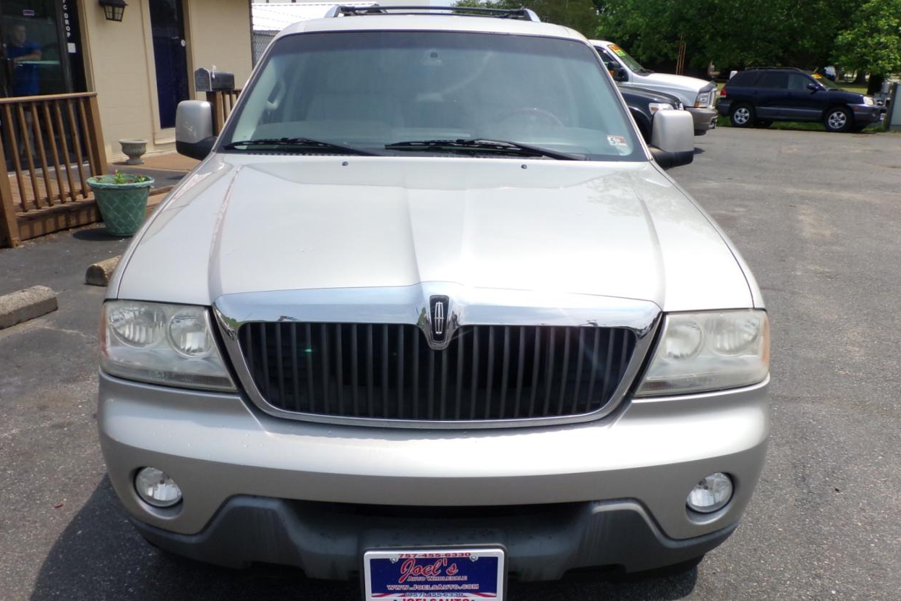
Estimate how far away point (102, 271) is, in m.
6.15
